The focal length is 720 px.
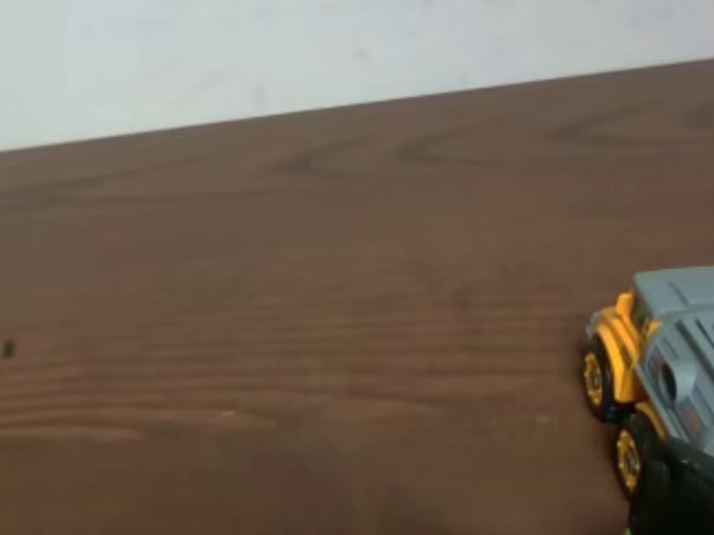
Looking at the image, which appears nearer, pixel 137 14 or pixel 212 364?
pixel 212 364

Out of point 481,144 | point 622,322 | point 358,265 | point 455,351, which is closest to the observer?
point 622,322

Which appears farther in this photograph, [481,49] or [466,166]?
[481,49]

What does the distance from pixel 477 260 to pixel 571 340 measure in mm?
76

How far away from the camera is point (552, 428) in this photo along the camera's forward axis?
0.311 meters

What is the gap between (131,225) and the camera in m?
0.477

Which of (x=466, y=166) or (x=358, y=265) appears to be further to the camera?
(x=466, y=166)

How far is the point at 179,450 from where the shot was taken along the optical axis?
316 mm

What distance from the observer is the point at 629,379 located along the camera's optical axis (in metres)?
0.283

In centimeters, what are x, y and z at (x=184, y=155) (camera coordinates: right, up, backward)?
(-13.8, 9.0, -55.6)

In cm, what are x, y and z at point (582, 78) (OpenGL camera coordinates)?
(18.3, 15.6, -59.7)

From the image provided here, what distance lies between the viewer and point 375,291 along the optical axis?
395 mm

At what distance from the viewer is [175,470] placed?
0.307 meters

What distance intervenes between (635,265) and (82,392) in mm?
293

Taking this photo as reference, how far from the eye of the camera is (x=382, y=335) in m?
0.366

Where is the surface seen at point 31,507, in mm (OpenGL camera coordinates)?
(-138, -102, -296)

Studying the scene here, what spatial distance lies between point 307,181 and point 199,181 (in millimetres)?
83

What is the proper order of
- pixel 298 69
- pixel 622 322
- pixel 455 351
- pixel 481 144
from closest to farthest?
pixel 622 322 < pixel 455 351 < pixel 481 144 < pixel 298 69

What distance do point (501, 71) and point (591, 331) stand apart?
33.6 centimetres

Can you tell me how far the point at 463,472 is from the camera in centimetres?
29.6

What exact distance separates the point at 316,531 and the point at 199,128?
405mm

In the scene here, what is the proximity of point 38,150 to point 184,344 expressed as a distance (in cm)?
32.3

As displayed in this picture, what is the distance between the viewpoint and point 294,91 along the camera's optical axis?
584 millimetres
